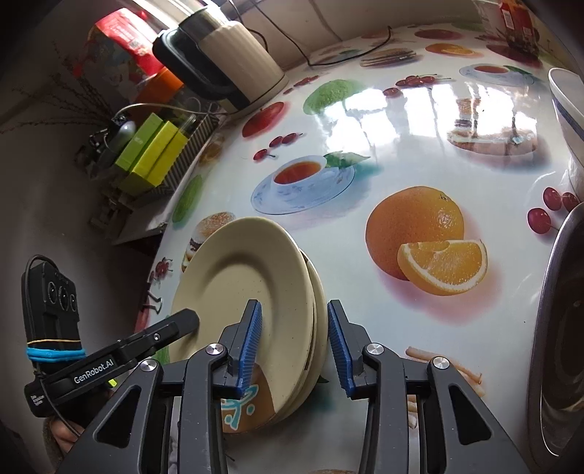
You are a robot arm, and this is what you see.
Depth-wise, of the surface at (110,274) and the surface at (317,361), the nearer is the surface at (317,361).
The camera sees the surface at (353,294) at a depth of 12.9 centimetres.
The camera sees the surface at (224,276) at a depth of 16.1 centimetres.
